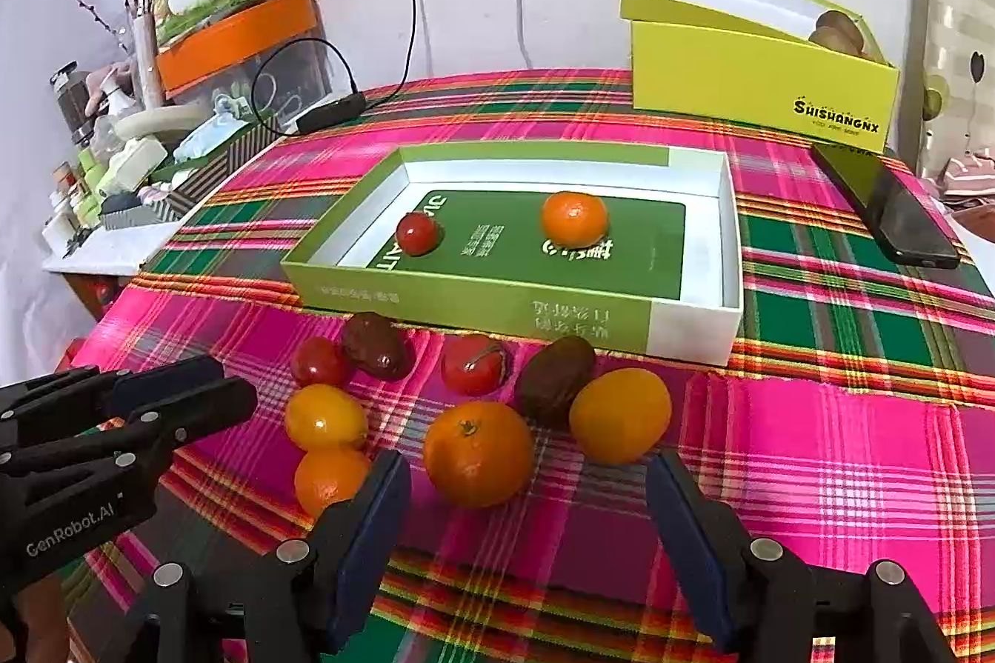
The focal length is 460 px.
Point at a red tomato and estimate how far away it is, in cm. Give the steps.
Position in the image: (417, 232)
Opposite edges: (401, 251), (434, 218)
Size in pixels = sqrt((434 - 401)^2 + (251 - 218)^2) = 47 px
True size: about 2.8 cm
Distance = focal length * true size / size in pixels = 460 * 2.8 / 47 = 27.4 cm
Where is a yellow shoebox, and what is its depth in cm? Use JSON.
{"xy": [758, 62], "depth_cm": 32.4}
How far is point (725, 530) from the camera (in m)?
0.078
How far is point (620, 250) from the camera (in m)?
0.255
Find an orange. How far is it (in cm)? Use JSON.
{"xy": [574, 219], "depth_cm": 23.8}
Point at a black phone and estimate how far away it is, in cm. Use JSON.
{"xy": [891, 210], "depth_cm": 24.6}
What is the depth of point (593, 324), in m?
0.199
